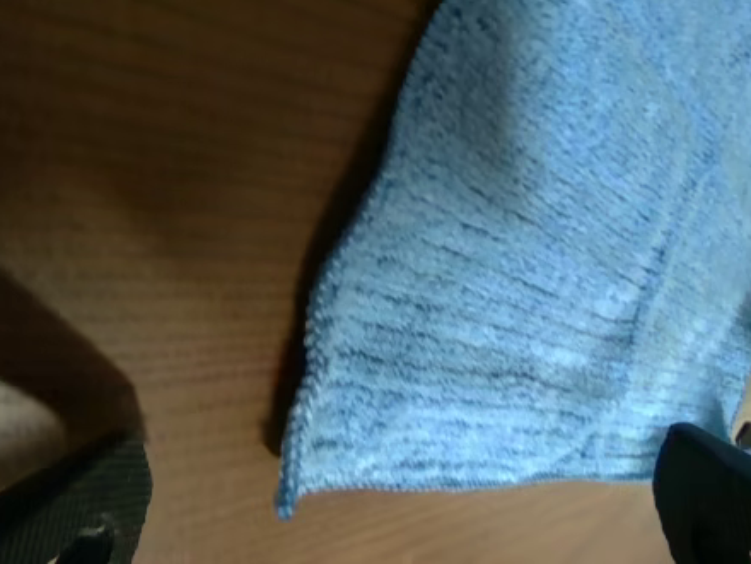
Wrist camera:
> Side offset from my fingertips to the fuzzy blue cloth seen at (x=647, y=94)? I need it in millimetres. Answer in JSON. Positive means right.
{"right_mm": 81}
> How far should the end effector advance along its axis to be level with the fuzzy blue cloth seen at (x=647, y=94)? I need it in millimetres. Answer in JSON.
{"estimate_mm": 107}
